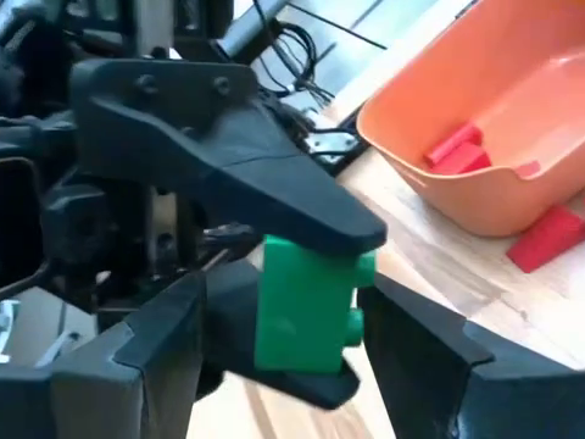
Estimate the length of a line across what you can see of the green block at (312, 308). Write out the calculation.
Actual size ≈ 2.2 cm
Edges: (257, 301), (361, 316)
Apparent size = √((361 - 257)² + (316 - 301)²) = 105 px
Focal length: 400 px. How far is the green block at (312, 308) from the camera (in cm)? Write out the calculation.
Depth = focal length · actual size / apparent size = 400 · 2.2 / 105 = 8.4 cm
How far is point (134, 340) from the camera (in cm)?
6.7
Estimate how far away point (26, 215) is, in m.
0.12
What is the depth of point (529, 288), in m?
0.34
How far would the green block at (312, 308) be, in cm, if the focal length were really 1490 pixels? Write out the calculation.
Depth = focal length · actual size / apparent size = 1490 · 2.2 / 105 = 31.2 cm
